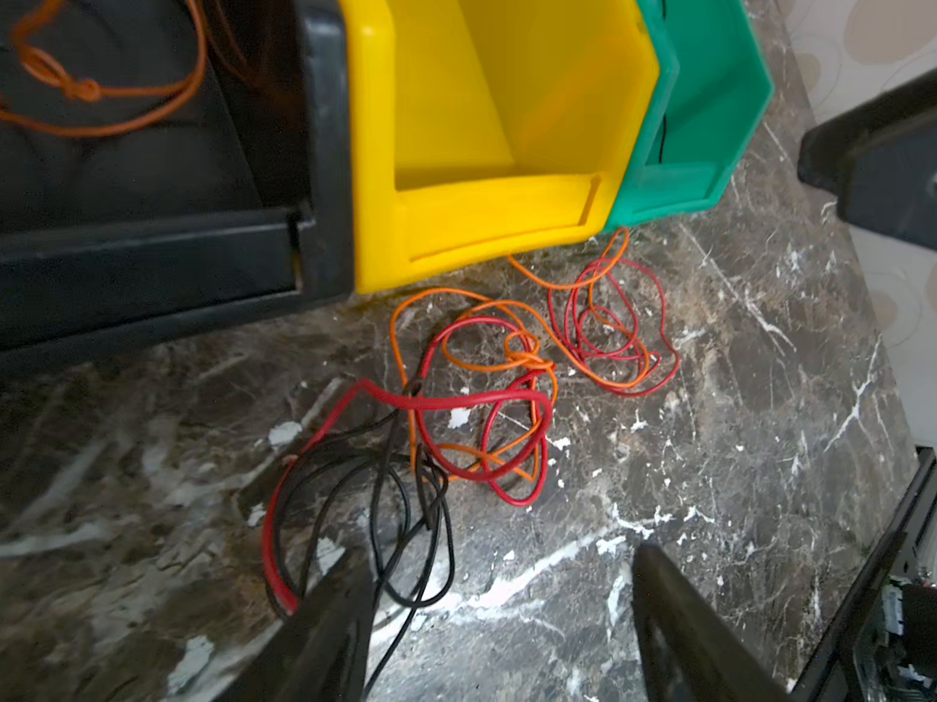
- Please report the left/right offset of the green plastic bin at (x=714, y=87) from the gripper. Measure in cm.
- Right 12.9 cm
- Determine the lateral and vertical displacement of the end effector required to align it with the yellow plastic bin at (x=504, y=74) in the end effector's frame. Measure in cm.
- Right 0.4 cm, up 10.7 cm
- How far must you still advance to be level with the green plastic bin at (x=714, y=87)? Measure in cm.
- 21.4 cm
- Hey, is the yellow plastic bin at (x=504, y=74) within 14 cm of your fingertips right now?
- No
